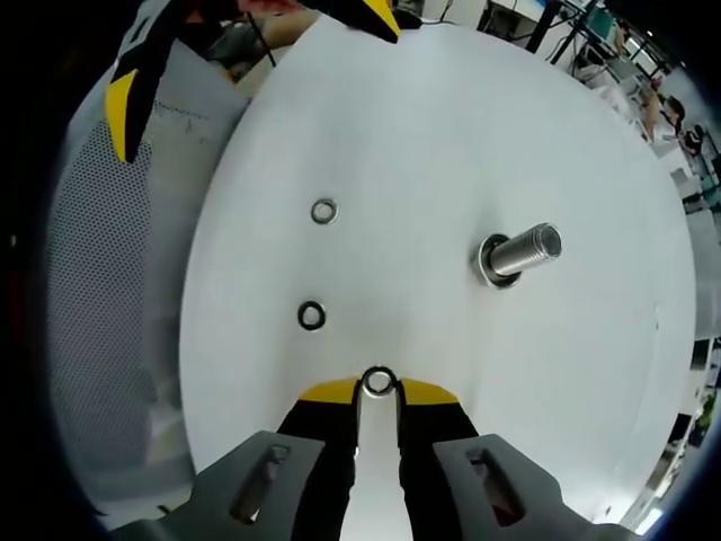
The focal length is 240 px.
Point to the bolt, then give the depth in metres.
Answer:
[518, 254], 0.106 metres

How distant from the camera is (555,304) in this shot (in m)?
0.147

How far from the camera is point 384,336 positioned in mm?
145

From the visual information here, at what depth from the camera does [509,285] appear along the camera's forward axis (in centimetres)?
13.4

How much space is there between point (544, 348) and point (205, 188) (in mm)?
314

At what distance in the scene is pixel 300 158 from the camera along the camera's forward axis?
0.164 meters

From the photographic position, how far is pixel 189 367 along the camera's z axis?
142 mm

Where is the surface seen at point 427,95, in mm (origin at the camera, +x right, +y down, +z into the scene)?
(56, -172, 176)

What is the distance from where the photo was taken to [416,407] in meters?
0.079

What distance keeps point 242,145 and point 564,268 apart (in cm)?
29.8

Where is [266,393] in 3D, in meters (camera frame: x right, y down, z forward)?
(-0.071, 0.081, 0.140)

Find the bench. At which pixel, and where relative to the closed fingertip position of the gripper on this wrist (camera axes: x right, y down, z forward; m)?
[451, 135], offset (0.065, -0.179, 0.042)

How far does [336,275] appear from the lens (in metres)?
0.151

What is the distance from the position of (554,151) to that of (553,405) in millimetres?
247

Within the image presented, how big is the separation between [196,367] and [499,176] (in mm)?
287

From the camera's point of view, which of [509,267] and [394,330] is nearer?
[509,267]

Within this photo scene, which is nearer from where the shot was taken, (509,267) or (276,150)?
(509,267)

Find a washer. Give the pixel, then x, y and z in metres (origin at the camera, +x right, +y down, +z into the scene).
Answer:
(379, 381), at (0.006, 0.059, 0.125)

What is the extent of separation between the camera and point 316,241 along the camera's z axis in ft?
0.506

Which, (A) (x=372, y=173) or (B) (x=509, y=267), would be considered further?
(A) (x=372, y=173)
